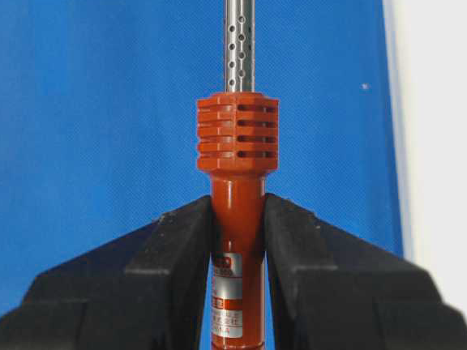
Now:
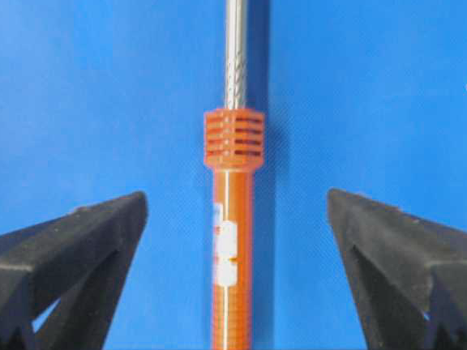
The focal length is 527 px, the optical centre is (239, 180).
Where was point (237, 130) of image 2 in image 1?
moved
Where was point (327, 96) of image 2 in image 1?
hidden
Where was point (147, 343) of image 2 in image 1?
hidden
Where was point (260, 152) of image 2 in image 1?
moved
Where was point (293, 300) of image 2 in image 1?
hidden
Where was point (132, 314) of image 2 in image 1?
hidden
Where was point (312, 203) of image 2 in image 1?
hidden
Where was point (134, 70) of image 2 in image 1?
[75, 88]
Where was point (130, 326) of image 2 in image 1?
hidden
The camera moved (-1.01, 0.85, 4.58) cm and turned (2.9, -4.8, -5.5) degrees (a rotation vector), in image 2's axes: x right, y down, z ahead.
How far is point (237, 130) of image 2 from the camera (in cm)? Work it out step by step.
Match in image 1: it moved, so can't triangulate
Estimated depth ≈ 19.7 cm
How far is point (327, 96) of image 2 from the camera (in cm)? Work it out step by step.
Match in image 1: hidden, so can't triangulate
Estimated depth ≈ 22.6 cm
